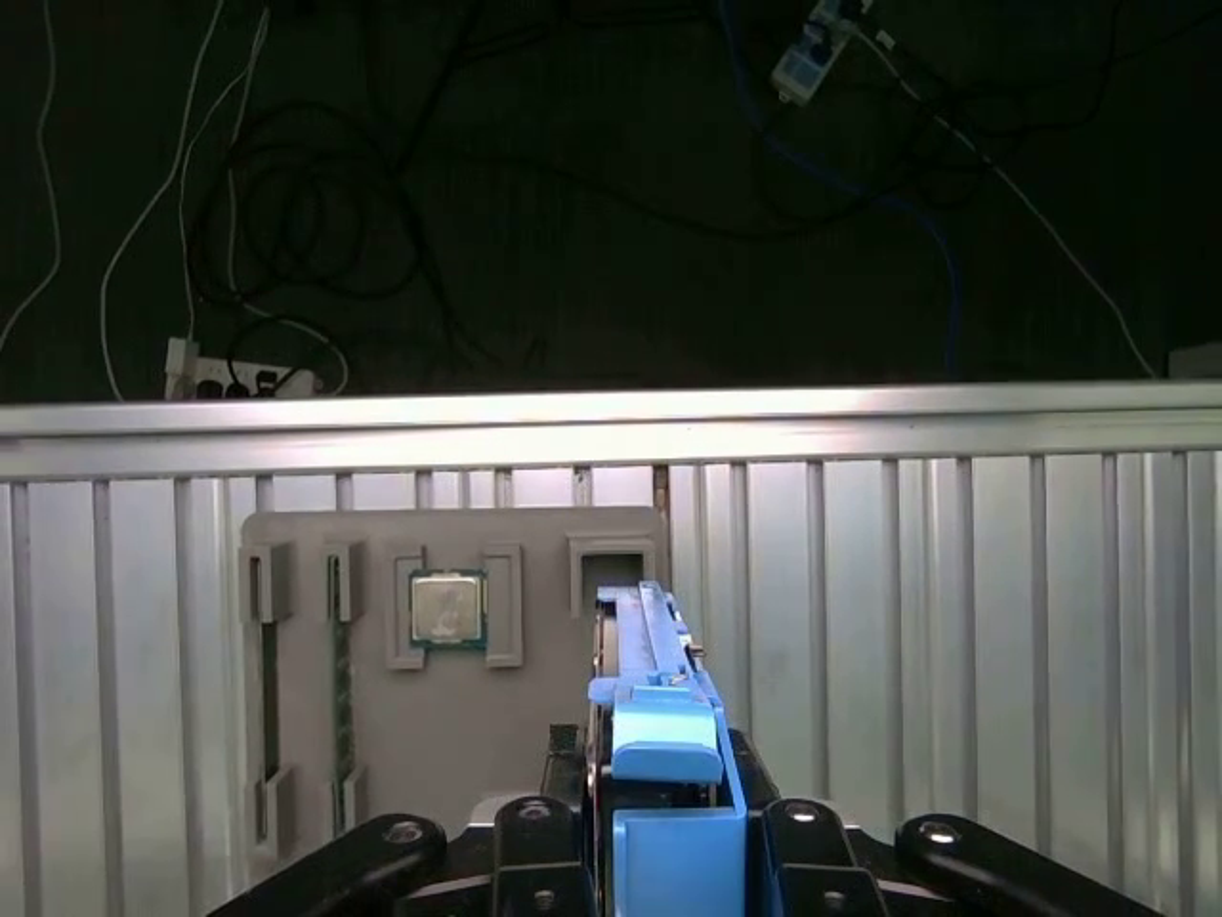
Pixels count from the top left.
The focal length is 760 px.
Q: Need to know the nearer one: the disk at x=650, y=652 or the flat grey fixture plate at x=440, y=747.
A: disk
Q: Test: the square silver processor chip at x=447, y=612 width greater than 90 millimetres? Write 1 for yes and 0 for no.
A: 0
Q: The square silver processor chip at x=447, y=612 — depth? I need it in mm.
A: 360
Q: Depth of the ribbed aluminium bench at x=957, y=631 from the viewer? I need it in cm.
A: 39.6
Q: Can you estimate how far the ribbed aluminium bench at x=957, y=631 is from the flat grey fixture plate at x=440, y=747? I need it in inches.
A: 10.8
